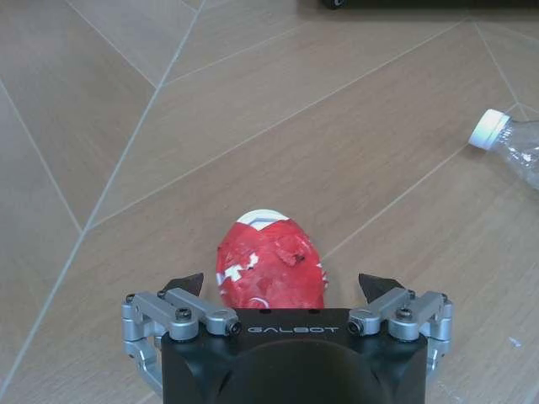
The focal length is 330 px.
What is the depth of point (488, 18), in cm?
46.2
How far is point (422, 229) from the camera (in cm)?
26.2
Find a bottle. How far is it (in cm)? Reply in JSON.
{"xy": [509, 147], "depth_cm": 27.6}
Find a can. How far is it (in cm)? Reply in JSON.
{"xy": [269, 265], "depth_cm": 20.7}
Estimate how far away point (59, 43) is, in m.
0.460
